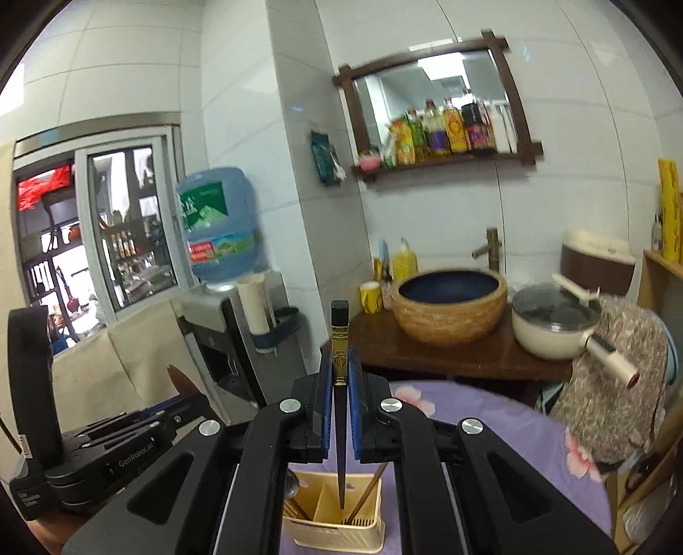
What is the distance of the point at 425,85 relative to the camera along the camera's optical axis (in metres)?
0.78

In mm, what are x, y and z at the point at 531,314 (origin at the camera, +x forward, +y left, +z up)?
(527, -477, -67)

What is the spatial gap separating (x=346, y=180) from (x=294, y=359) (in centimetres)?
76.5

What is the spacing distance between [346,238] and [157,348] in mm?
881

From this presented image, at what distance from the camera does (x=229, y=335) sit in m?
0.77

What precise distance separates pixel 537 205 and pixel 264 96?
3.509 feet

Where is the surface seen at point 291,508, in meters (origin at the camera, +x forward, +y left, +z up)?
(0.255, 0.067, -0.298)

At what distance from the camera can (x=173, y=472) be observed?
48 mm

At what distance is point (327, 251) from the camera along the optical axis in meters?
0.93

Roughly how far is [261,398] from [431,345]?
24.66 inches

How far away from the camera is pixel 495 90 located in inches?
25.53

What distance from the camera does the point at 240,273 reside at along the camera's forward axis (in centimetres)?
87.0

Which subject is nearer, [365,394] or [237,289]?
[365,394]

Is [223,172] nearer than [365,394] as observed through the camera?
No

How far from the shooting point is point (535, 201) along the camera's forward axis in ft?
2.43

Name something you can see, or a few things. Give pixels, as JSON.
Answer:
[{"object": "utensil holder", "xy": [337, 525]}]

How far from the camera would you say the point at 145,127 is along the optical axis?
70.7 centimetres

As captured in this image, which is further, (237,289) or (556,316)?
(237,289)
